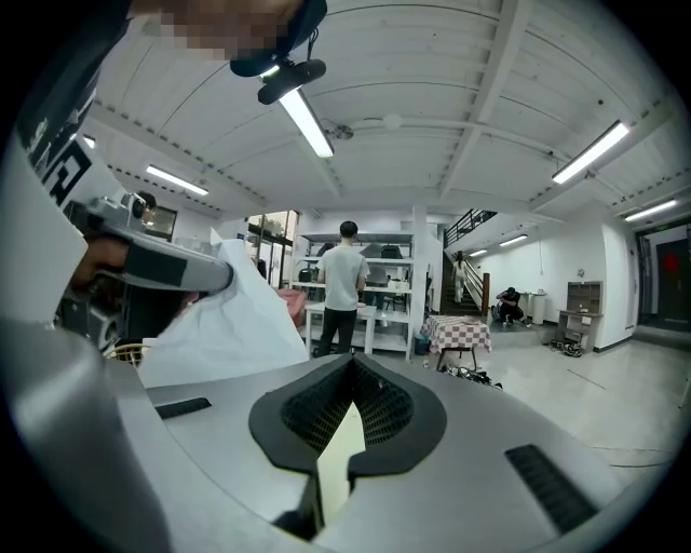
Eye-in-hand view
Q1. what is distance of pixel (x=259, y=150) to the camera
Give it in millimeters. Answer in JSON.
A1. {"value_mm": 1795}

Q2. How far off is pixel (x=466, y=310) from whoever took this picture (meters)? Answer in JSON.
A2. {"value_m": 4.084}

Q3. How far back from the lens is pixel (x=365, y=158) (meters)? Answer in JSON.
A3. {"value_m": 2.035}

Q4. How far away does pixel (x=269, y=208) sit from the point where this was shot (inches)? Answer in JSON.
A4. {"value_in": 132.6}

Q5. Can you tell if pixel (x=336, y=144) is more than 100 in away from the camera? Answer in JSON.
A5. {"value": false}

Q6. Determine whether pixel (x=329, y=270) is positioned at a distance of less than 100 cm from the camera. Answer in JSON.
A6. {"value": false}

